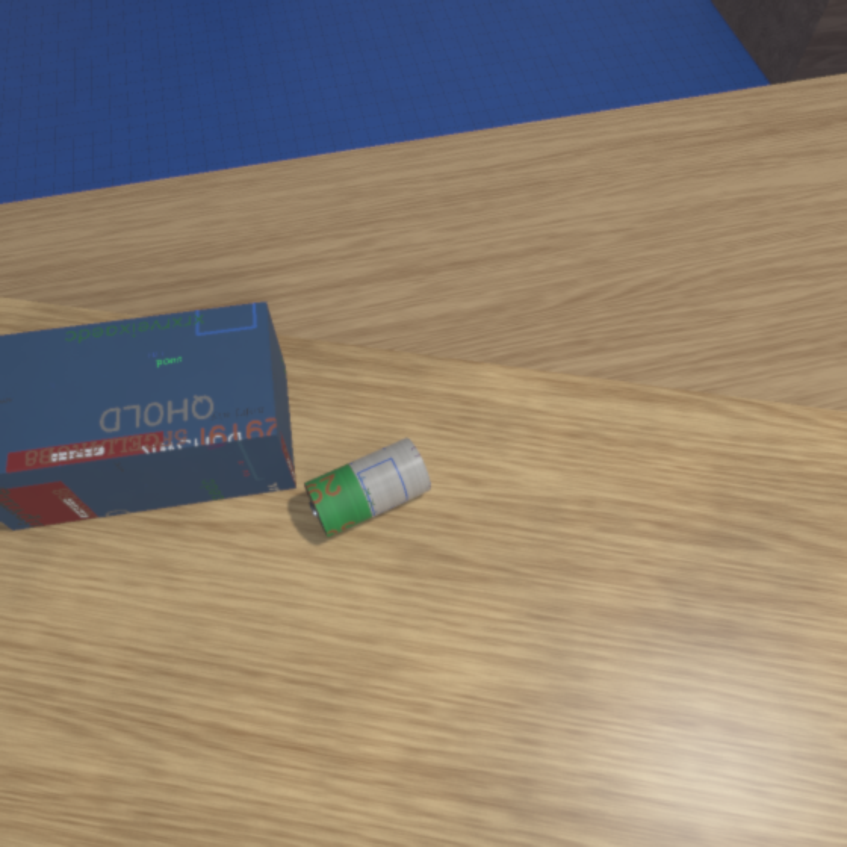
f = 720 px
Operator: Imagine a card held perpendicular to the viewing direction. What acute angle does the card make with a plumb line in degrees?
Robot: 61
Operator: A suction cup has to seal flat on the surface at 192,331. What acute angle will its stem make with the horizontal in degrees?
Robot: 90
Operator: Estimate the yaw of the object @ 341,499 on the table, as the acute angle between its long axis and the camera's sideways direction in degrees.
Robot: 27
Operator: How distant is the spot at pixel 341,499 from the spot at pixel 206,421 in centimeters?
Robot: 6
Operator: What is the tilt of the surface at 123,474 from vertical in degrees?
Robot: 0
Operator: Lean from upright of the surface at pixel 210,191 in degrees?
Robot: 90
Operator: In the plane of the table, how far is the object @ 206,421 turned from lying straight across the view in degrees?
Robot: 9
